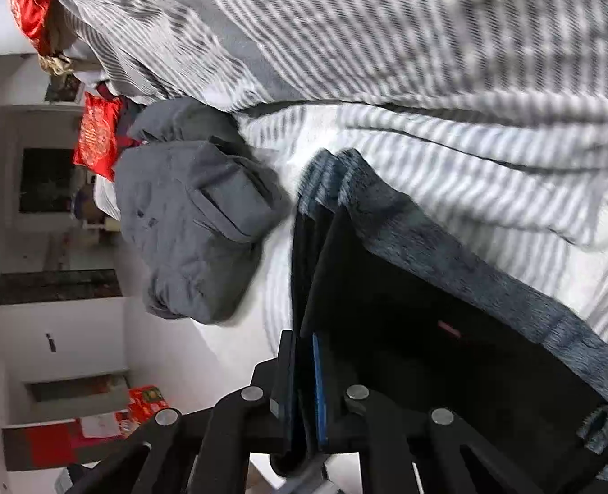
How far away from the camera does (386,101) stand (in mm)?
244

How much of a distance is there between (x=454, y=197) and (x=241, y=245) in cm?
25.2

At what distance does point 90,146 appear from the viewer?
3.112 feet

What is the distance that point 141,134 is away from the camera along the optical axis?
0.667 metres

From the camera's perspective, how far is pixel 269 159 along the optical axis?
1.306 feet

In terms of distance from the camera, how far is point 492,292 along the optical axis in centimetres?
16.5

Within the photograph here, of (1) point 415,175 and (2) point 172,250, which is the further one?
(2) point 172,250

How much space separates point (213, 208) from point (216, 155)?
2.56 inches

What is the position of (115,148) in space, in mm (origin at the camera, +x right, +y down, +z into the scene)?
(-758, -416, 889)

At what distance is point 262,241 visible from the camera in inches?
14.76

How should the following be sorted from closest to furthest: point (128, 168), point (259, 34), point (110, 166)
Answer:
1. point (259, 34)
2. point (128, 168)
3. point (110, 166)

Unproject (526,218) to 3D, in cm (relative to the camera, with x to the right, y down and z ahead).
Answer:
(18.5, -2.8, 17.7)

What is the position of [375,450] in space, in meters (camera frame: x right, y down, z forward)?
(0.018, 0.049, 0.053)

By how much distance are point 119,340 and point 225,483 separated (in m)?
3.941

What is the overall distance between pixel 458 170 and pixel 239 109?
328 millimetres

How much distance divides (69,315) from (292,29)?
3.735 metres

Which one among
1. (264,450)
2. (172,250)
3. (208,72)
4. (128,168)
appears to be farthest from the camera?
(128,168)

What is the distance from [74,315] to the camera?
245.7 cm

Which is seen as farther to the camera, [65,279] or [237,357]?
[65,279]

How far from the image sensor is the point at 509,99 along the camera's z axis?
13.8 cm

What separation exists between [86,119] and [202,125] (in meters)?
1.051

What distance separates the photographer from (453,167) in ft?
0.736

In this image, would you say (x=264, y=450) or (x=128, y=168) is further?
(x=128, y=168)
